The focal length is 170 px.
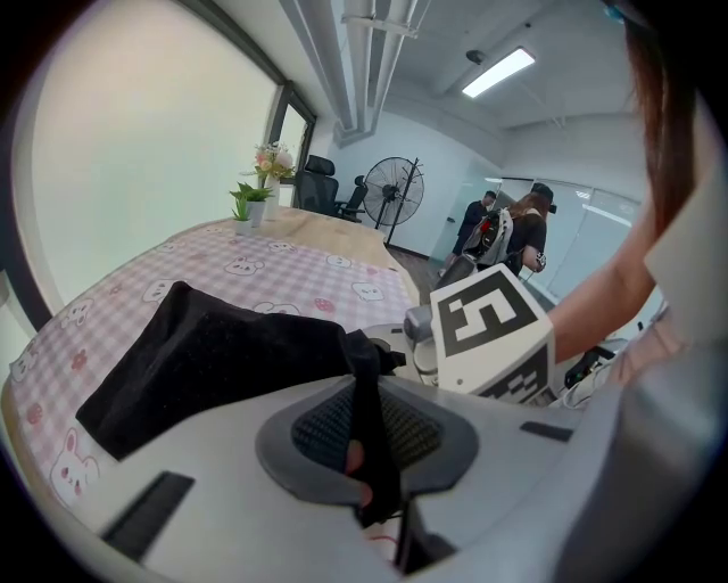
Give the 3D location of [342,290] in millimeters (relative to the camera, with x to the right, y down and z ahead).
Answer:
(-48, -3, 387)

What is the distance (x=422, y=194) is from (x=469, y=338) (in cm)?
367.5

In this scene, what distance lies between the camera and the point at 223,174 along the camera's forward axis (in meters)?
0.850

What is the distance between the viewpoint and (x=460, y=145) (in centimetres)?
256.9

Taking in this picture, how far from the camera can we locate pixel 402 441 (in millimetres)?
78

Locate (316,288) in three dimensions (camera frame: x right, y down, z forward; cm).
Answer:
(-10.2, -0.7, 36.3)

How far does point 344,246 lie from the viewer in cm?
65.0

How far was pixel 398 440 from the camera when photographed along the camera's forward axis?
0.081 meters

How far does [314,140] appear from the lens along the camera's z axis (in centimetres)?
181.1

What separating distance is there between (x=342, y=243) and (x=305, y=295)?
408mm

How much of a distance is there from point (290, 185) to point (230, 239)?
1933mm

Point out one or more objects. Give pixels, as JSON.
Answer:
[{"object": "cloth bag", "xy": [216, 353]}]

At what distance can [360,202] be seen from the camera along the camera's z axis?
108.72 inches

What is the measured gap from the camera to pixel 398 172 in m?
2.701

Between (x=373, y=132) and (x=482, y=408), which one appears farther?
(x=373, y=132)

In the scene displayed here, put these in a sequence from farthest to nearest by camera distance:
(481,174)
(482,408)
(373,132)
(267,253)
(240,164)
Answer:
(481,174) → (373,132) → (240,164) → (267,253) → (482,408)

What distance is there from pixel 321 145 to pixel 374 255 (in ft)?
7.450

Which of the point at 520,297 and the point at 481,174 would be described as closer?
the point at 520,297
